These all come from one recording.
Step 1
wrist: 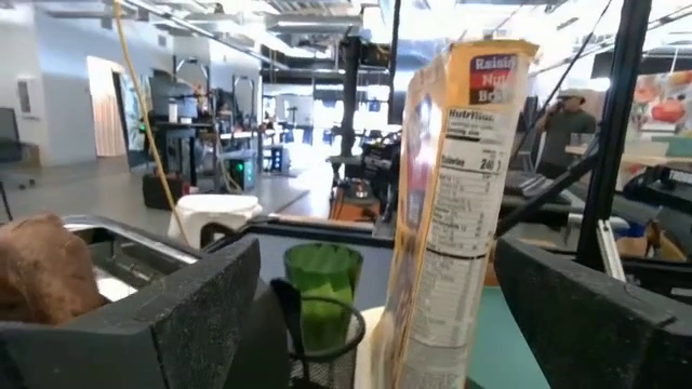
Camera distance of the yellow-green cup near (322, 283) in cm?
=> 35.9 centimeters
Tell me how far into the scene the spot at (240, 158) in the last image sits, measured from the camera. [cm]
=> 492.3 centimeters
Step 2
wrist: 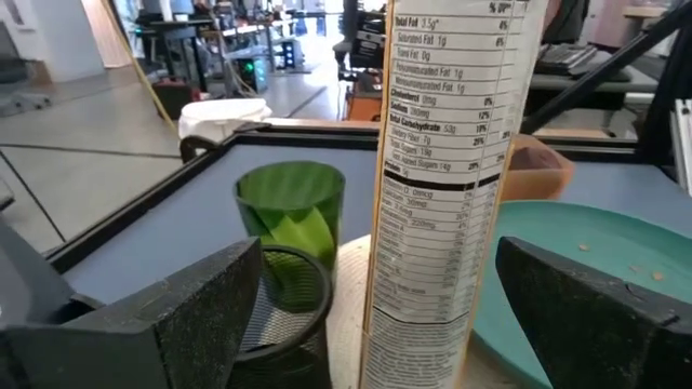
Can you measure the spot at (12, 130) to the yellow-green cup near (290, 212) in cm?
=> 493.2 centimeters
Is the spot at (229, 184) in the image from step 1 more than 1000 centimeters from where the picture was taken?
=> no
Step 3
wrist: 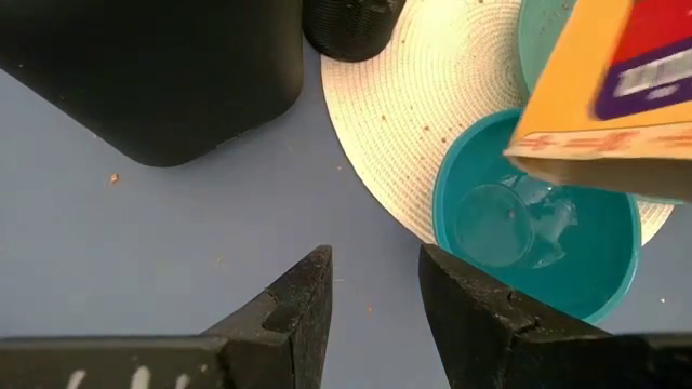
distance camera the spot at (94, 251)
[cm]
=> 24.8 centimeters
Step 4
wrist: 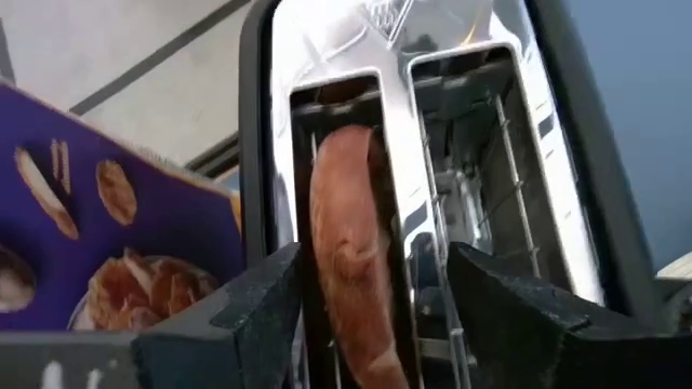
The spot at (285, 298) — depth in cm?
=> 8.1 centimeters
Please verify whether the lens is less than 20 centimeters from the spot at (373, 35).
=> yes
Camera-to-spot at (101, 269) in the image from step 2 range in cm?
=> 38.3 centimeters
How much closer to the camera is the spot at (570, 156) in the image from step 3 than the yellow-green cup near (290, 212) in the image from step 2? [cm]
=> 9.7 centimeters
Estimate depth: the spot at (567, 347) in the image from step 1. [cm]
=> 7.8 centimeters
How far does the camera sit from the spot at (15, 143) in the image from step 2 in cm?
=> 332.8 centimeters
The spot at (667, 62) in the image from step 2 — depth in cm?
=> 49.9 centimeters
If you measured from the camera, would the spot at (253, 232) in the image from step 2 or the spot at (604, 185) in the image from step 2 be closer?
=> the spot at (253, 232) in the image from step 2
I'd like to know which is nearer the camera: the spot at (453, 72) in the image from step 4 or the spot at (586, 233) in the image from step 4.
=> the spot at (586, 233) in the image from step 4
